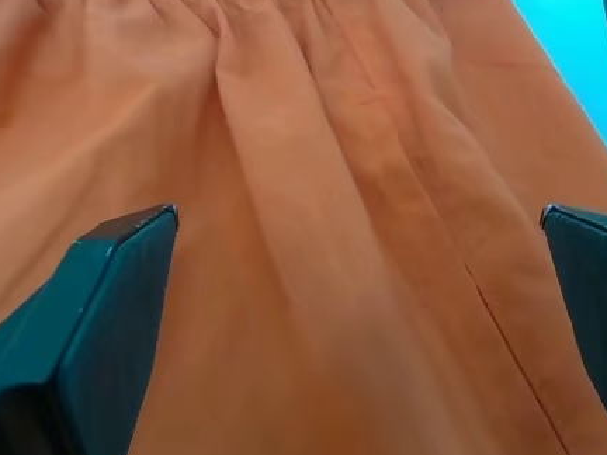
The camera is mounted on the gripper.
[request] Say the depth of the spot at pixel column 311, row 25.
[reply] The camera is 16.5 cm from the spot at pixel column 311, row 25.
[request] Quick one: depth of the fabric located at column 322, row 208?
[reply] Around 13.0 cm.
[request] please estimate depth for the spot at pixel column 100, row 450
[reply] Its depth is about 7.1 cm.
